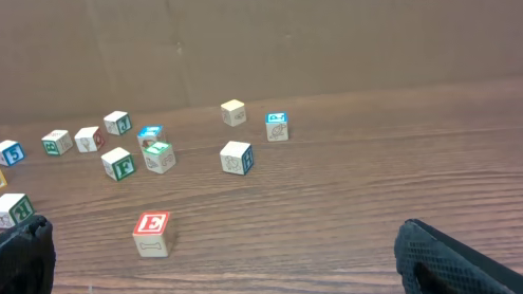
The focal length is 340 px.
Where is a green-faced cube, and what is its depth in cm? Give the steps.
Pixel: (116, 159)
Edges: (112, 150), (125, 176)
Size in the image = sqrt((125 - 112)^2 + (176 - 150)^2) = 29 px
True size: about 4.0 cm
Depth = focal length * true size / size in the image = 340 * 4.0 / 29 = 46.9 cm
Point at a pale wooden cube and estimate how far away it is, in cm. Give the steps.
Pixel: (237, 157)
Edges: (219, 156), (253, 159)
Size in the image = sqrt((253 - 219)^2 + (159 - 156)^2) = 34 px
True size: about 4.3 cm
Depth = focal length * true size / size in the image = 340 * 4.3 / 34 = 43.0 cm
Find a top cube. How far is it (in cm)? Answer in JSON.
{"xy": [234, 116], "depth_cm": 54.8}
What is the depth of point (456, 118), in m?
0.48
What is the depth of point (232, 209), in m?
0.38
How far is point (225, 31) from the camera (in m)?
0.58
